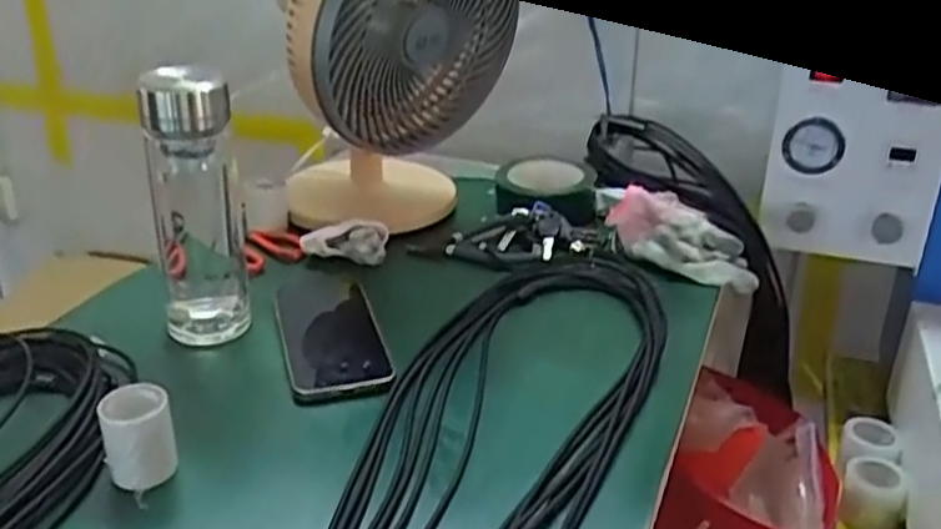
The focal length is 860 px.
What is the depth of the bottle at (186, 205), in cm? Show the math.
Edges: (179, 64), (211, 346)
Physical span ~ 22.5 cm
Apparent span = sqrt((211 - 179)**2 + (346 - 64)**2) = 284 px
Depth = focal length * physical span / apparent span = 860 * 22.5 / 284 = 68.1 cm
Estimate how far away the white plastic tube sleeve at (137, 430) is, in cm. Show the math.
Edges: (128, 384), (146, 490)
Physical span ~ 6.7 cm
Apparent span = sqrt((146 - 128)**2 + (490 - 384)**2) = 108 px
Depth = focal length * physical span / apparent span = 860 * 6.7 / 108 = 53.4 cm
